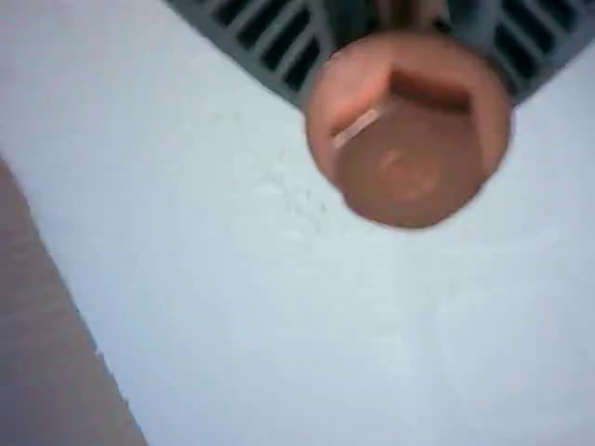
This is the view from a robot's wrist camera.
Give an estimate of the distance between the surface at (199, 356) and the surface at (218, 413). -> about 1.3 inches
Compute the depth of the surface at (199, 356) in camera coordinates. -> about 9.6 inches
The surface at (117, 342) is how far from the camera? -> about 9.2 inches
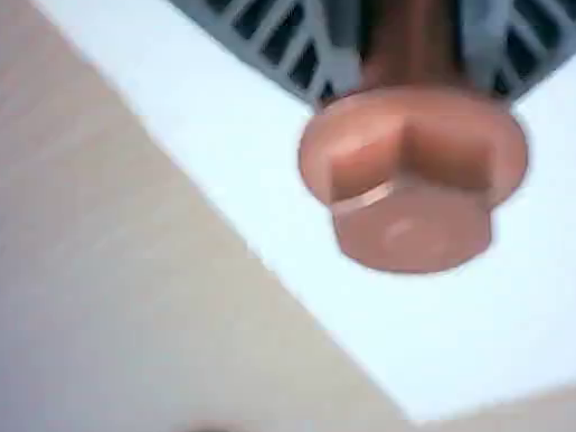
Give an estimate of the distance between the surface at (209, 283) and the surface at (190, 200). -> about 1.8 inches
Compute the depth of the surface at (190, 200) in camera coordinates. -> about 10.2 inches
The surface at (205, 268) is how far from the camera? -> about 10.5 inches
